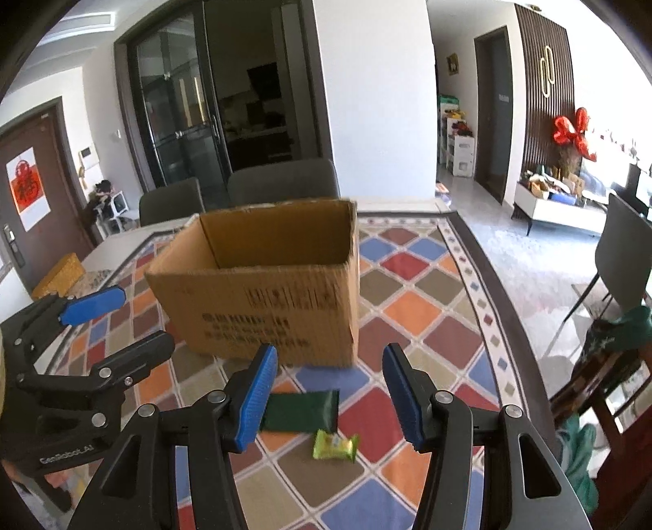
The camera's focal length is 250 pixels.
What is the distance between the camera and the surface at <252, 186>, in millimetres? Answer: Somewhere near 732 mm.
What is the distance between the camera and the surface at <497, 402>, in millimetres? Answer: Somewhere near 214 mm.
What is the distance between the camera and the lime candy at <335, 444>, in millimetres? Answer: Somewhere near 203 mm.
What is the distance between the camera and the surface at <291, 463>, in millimetres? Answer: Somewhere near 202 mm.
What is the distance between the camera and the surface at <361, 119>, in millimetres? Answer: Somewhere near 1129 mm.
What is the distance between the camera and the surface at <467, 85>, in millimetres? Answer: Somewhere near 2253 mm.
Range to the surface at <243, 471>, in millimetres? Answer: The surface at <243, 471> sits about 194 mm away.
Check whether the distance from the camera to the surface at <148, 288> is below 900 mm. Write 1 for yes and 0 for no. Answer: 1
